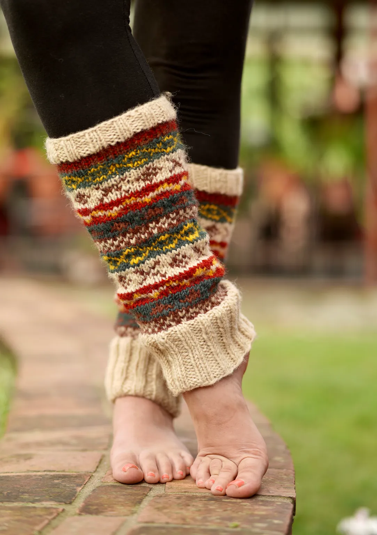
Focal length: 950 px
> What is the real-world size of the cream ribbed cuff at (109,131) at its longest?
15.5 cm
